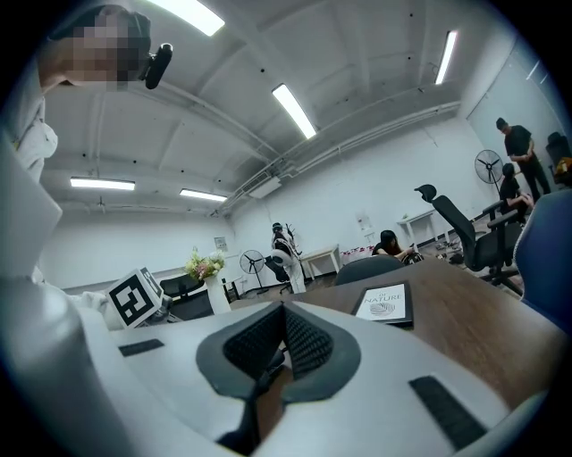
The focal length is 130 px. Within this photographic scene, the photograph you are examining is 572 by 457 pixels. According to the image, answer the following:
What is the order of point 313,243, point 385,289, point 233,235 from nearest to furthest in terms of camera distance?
point 385,289 → point 313,243 → point 233,235

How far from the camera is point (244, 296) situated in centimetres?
389.1

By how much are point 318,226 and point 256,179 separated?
195.3cm

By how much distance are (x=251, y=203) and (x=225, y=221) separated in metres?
1.224

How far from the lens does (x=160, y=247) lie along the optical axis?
2.670 metres

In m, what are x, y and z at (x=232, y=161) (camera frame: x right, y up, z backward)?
(-1.236, 1.711, -2.863)

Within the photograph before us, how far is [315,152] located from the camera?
3.110 meters

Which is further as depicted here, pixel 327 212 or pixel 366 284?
pixel 327 212

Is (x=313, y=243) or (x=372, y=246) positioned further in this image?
(x=313, y=243)

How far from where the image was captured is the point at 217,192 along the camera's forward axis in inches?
133.04

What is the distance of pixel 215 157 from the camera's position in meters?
2.550

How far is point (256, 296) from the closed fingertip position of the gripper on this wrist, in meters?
3.937

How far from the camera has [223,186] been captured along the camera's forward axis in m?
3.502

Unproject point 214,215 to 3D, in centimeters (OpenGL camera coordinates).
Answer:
(-235.6, 60.1, -423.3)

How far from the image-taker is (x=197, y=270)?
0.578m

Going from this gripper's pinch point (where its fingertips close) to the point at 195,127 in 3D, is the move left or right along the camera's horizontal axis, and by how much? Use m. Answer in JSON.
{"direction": "left", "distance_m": 1.532}

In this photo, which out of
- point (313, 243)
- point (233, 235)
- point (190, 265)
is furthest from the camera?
point (233, 235)

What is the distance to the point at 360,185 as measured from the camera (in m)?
2.746

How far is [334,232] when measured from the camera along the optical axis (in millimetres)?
3097

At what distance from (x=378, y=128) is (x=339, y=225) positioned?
7.537 feet

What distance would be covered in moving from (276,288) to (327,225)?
88.83 inches

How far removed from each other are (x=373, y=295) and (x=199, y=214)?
15.363 feet

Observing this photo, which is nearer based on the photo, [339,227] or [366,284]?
[366,284]

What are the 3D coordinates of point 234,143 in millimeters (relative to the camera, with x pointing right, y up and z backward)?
(-970, 1733, -2232)

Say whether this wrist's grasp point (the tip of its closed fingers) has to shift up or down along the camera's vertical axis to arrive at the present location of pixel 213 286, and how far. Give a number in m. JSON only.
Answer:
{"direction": "down", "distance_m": 0.219}

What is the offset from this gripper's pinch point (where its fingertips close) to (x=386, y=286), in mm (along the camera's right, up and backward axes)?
(350, -129, -273)

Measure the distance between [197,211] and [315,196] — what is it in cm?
329.1
